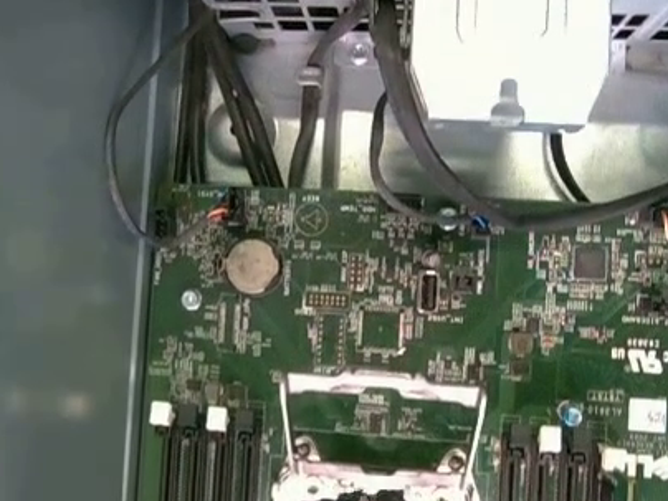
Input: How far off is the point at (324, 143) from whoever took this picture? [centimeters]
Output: I'd say 26.2 cm.
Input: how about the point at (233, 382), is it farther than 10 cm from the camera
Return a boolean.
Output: true
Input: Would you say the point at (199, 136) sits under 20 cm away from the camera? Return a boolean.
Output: false
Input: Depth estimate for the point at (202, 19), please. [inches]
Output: About 9.4 in.
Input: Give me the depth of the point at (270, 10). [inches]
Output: It's roughly 9.4 in from the lens.
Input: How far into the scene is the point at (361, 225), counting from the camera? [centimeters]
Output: It's roughly 24.5 cm from the lens.
